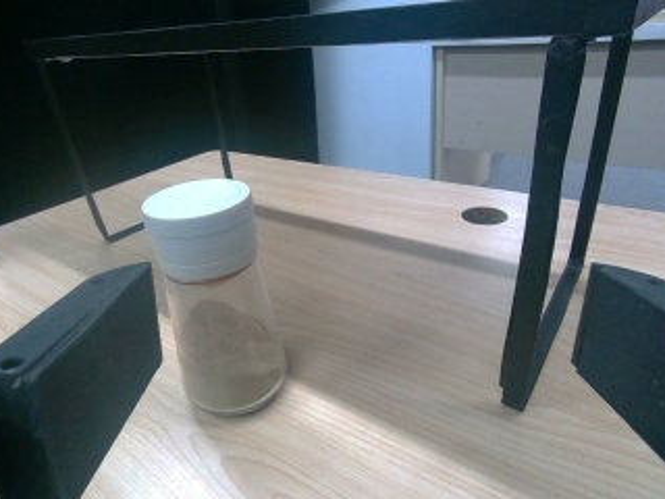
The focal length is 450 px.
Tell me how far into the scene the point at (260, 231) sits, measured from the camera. around 25.0in
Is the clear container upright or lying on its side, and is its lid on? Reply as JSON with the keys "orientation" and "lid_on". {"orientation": "upright", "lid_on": true}
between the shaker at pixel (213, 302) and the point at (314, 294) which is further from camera the point at (314, 294)
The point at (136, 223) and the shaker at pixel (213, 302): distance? around 18.7in
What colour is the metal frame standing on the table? Black
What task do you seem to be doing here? I seem to be reaching towards a small capped container on the table, probably to pick it up.
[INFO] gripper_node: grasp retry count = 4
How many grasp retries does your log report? The log reports 4 grasp retries.
